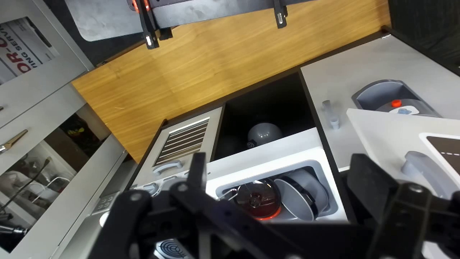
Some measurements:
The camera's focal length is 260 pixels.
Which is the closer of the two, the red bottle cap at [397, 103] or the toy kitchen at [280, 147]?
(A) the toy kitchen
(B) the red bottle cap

B

